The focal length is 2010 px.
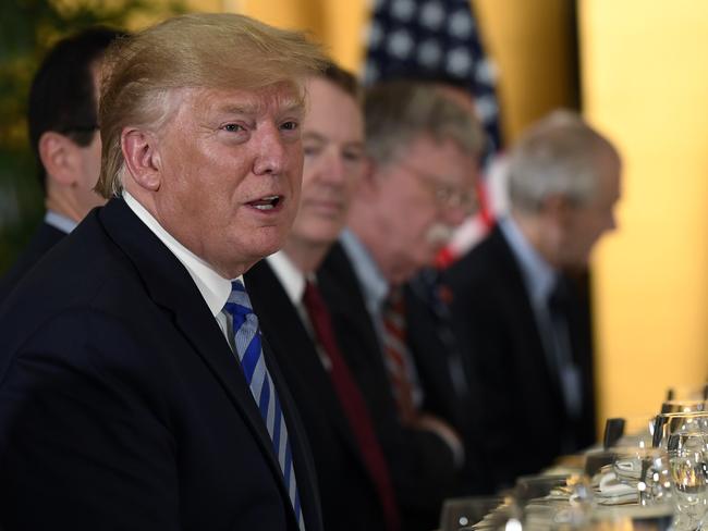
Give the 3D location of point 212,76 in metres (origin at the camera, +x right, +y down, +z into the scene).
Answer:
(-0.23, -0.31, 3.30)

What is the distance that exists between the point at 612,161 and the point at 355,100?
3.25m

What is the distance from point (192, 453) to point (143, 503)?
0.20 meters

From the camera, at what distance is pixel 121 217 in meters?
3.30

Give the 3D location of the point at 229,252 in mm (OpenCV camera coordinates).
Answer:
(-212, -21, 3405)

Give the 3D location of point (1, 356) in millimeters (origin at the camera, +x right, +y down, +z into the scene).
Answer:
(-527, 136, 2999)

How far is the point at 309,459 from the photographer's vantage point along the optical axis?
367 centimetres

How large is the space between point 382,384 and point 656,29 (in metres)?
6.59

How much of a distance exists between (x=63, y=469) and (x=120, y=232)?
1.86ft

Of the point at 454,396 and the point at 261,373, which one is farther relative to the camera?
the point at 454,396

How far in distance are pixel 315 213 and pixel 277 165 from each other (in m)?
2.13

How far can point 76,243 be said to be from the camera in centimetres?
323

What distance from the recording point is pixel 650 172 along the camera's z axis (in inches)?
477

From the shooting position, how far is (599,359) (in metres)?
12.3

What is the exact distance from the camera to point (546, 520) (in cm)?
258

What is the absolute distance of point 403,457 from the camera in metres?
5.95

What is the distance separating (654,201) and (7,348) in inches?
373

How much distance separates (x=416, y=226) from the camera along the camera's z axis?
274 inches

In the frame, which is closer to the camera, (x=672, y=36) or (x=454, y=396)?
(x=454, y=396)

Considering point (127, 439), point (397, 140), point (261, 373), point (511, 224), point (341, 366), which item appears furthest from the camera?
point (511, 224)

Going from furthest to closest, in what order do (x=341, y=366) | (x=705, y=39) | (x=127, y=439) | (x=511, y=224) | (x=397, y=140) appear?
1. (x=705, y=39)
2. (x=511, y=224)
3. (x=397, y=140)
4. (x=341, y=366)
5. (x=127, y=439)

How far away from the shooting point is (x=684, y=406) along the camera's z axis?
4201mm

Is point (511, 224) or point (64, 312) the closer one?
point (64, 312)
